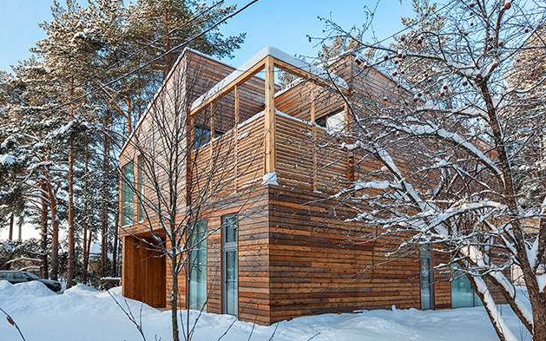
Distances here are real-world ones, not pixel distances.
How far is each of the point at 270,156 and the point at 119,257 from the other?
23.6m

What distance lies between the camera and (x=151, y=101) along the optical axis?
775 cm

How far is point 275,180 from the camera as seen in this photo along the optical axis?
25.6 feet

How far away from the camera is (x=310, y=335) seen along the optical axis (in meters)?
6.98

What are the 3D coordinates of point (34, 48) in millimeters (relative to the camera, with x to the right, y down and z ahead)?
(-13189, -6759, 22348)

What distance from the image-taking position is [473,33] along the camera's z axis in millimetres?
5118

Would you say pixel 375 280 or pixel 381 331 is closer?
pixel 381 331

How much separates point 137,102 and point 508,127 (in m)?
15.7

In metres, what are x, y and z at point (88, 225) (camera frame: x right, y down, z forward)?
(-10.42, 3.09, 23.21)

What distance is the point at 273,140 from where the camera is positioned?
7.79 m

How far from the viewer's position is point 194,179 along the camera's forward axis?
9.58 metres

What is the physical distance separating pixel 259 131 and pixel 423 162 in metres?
3.15

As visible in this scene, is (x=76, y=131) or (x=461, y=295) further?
(x=76, y=131)

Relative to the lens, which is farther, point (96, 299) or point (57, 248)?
point (57, 248)

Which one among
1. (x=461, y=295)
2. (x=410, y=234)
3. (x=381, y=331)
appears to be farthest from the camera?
(x=461, y=295)

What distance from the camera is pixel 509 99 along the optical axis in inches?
212

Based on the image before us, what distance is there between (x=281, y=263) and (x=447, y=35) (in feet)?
15.2

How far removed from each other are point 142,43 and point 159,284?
10.6m

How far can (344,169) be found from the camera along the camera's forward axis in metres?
9.28

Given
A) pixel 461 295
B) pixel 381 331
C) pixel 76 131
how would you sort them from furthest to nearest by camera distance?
pixel 76 131, pixel 461 295, pixel 381 331

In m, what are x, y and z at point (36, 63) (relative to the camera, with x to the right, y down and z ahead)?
(-13.31, -5.99, 22.74)

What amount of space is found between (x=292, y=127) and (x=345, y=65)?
7.90ft

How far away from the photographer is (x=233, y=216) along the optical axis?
337 inches
